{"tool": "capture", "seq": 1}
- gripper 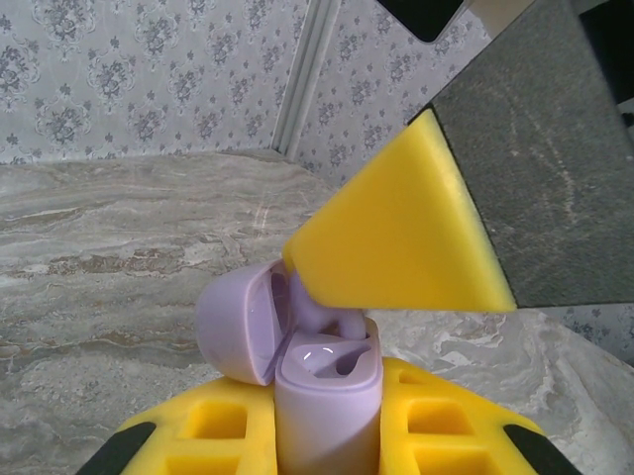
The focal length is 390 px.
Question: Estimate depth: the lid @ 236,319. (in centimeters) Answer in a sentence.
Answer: It's roughly 6.4 centimeters from the lens.

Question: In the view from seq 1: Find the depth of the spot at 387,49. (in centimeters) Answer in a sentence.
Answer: That's 68.5 centimeters.

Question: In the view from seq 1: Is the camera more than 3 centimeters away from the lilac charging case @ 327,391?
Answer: Yep.

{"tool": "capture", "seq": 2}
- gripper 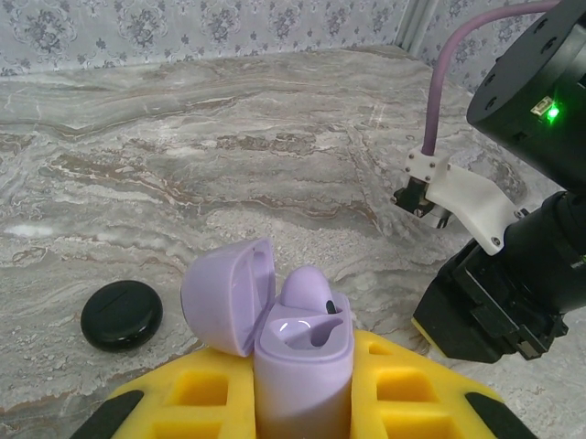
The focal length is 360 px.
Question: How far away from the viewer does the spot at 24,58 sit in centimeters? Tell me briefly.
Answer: Maybe 43.4 centimeters.

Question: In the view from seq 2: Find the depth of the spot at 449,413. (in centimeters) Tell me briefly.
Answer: 5.4 centimeters from the camera.

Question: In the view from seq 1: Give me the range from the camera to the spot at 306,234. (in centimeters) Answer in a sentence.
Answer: The depth is 7.4 centimeters.

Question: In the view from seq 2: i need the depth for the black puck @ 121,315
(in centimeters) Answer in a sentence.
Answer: It's 22.8 centimeters away.

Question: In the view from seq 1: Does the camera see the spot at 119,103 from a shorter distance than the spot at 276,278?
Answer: Nope.

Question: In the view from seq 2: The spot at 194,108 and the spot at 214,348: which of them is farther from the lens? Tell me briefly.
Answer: Looks like the spot at 194,108.

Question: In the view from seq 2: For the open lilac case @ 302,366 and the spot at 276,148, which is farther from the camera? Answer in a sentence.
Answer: The spot at 276,148 is farther.

